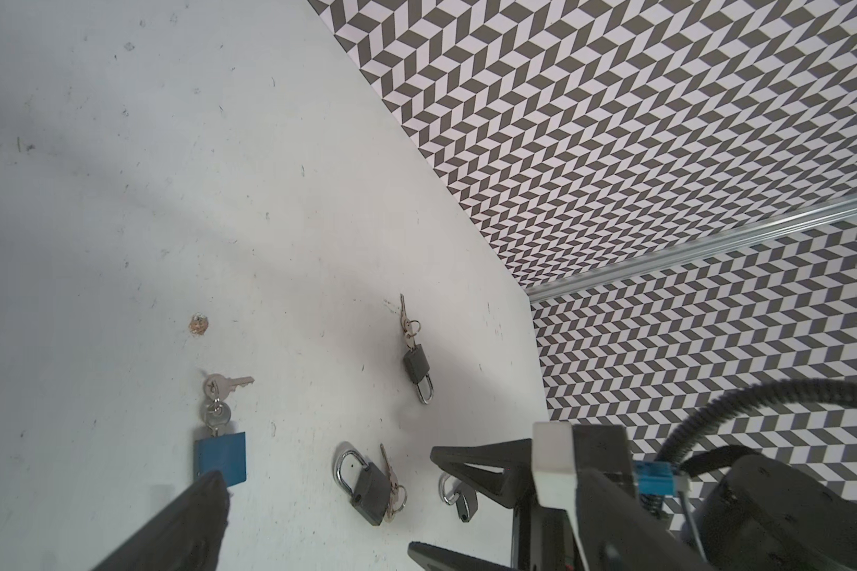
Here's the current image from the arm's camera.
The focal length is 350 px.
If this photo were rotated a full 360 degrees, would the key @ (218,387) end up to the left or right of the dark padlock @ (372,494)? left
If you scanned the image starting at its right edge, which would you reach last, the dark padlock or the key @ (218,387)? the key
